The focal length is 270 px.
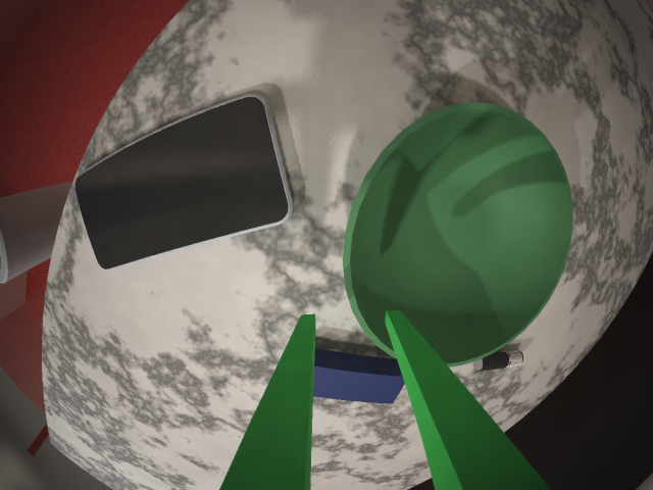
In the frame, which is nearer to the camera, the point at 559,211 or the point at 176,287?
the point at 559,211

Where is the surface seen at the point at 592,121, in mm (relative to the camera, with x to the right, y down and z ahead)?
(223, -103, 129)

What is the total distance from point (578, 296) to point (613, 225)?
84 millimetres

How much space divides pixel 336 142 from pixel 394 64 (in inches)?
2.25

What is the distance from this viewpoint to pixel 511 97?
0.416 feet

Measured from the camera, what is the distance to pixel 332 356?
6.65 inches

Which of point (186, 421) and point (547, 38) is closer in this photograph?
point (547, 38)

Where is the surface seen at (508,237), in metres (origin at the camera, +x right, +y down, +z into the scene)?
(0.117, -0.005, 0.146)

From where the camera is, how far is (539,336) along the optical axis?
18.7cm

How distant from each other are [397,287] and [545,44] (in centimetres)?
21.6

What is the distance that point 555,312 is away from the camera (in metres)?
0.181

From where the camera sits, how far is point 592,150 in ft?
0.447

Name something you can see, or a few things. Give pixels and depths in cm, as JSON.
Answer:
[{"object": "battery", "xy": [499, 360], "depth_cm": 17.5}, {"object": "phone", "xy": [187, 185], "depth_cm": 13.0}, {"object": "bowl", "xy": [459, 231], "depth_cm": 14.8}, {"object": "block", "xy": [356, 377], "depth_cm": 16.1}]

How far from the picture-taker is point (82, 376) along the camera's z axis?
0.614 ft

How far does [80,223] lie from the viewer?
0.139 meters

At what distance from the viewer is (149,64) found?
11.3 cm

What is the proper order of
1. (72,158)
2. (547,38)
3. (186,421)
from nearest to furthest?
(547,38)
(186,421)
(72,158)

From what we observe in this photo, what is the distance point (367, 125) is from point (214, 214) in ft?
0.312
